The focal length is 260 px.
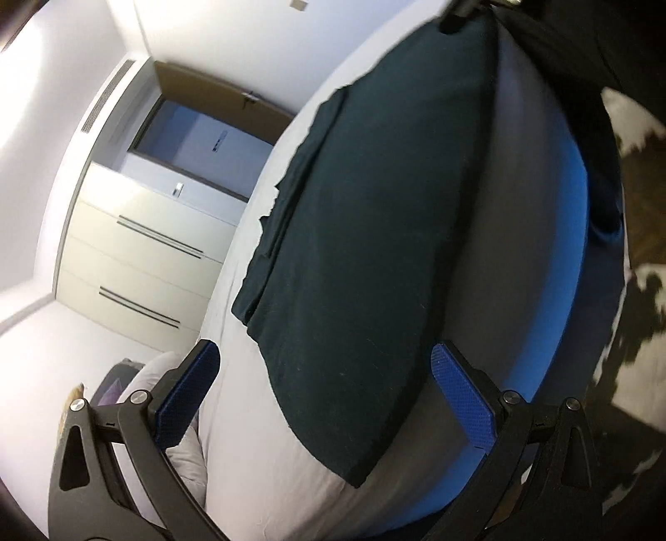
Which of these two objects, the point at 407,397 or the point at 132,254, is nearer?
the point at 407,397

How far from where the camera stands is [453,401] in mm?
84

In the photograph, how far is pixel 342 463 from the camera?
14.8cm

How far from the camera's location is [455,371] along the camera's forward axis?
0.09m

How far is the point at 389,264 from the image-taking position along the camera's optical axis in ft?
0.60

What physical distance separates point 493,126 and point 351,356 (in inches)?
8.59

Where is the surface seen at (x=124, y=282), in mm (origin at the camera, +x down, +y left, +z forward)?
(89, 2115, 2040)

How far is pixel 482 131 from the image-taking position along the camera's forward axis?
0.495 ft

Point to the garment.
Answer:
(366, 249)

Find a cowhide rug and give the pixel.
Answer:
(645, 378)

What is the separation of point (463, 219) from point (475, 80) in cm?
14.1

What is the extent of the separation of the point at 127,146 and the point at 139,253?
4.462 feet

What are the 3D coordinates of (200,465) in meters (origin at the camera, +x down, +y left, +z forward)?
(0.482, 0.324, 0.451)

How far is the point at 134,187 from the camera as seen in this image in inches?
76.56

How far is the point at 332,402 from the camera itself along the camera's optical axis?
182 millimetres

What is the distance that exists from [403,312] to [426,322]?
0.061 feet

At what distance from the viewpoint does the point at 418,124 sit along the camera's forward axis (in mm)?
202

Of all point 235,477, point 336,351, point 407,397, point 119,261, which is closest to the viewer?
point 407,397

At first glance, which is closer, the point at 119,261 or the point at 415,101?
the point at 415,101
